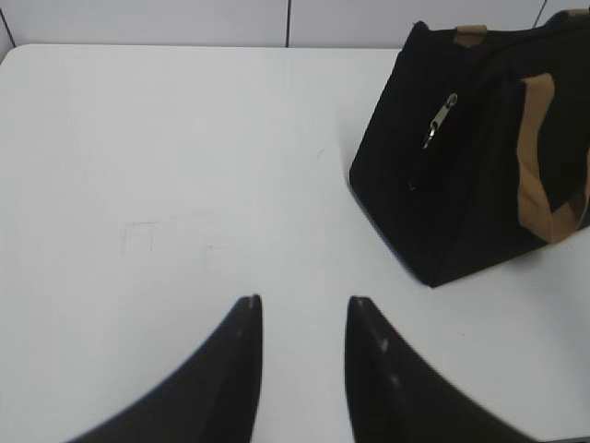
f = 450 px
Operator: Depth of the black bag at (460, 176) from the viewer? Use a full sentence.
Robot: The camera sees the black bag at (460, 176) at a depth of 0.350 meters.
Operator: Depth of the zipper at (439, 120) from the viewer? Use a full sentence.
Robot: The camera sees the zipper at (439, 120) at a depth of 0.347 meters.
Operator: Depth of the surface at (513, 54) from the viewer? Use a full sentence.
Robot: The camera sees the surface at (513, 54) at a depth of 0.305 meters.
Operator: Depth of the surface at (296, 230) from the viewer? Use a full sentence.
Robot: The camera sees the surface at (296, 230) at a depth of 0.466 meters.
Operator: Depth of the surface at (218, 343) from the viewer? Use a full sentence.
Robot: The camera sees the surface at (218, 343) at a depth of 0.092 meters.
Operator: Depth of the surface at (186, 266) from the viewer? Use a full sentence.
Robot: The camera sees the surface at (186, 266) at a depth of 0.431 meters.
